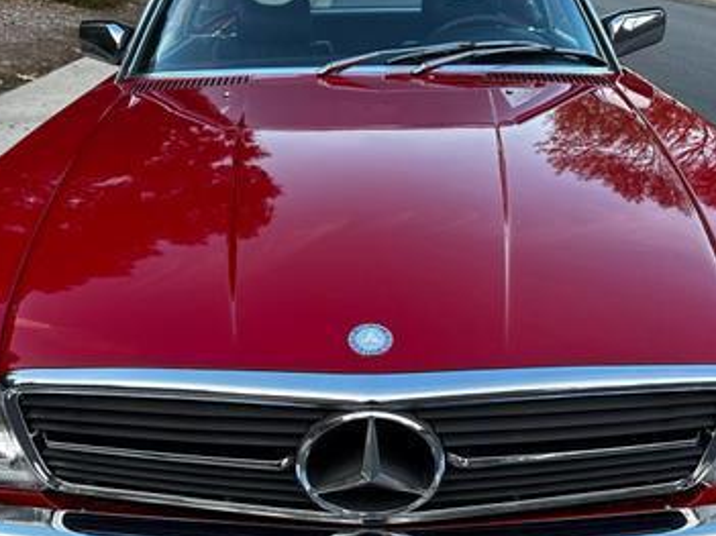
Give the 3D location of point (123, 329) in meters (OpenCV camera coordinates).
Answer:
(-0.40, 0.11, 1.62)

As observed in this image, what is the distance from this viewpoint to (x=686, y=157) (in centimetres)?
229

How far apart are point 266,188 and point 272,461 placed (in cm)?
68

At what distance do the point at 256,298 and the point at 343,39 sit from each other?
5.13ft

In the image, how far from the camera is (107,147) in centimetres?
234

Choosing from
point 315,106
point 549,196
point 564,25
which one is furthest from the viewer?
point 564,25

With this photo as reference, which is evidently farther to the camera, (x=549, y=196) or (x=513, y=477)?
(x=549, y=196)

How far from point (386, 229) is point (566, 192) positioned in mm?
432

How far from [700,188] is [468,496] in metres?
0.94

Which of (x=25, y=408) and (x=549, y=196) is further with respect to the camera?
(x=549, y=196)

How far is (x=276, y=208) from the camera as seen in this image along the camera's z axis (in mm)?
1942

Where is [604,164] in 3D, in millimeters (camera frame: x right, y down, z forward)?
(569, -239, 2189)

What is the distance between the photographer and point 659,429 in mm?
1612

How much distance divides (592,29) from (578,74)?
0.35 metres

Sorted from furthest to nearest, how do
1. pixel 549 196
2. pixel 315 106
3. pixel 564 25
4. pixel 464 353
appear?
pixel 564 25, pixel 315 106, pixel 549 196, pixel 464 353

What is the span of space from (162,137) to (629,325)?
4.21 feet

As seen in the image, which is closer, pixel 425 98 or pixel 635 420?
pixel 635 420

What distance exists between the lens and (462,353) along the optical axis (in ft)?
5.10

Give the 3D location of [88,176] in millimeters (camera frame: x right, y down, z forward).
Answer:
(-617, -209, 2175)

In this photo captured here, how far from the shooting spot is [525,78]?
2781mm

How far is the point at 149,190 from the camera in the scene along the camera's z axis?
2.06m

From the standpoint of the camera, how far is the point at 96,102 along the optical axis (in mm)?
2812

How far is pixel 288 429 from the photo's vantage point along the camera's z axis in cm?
156
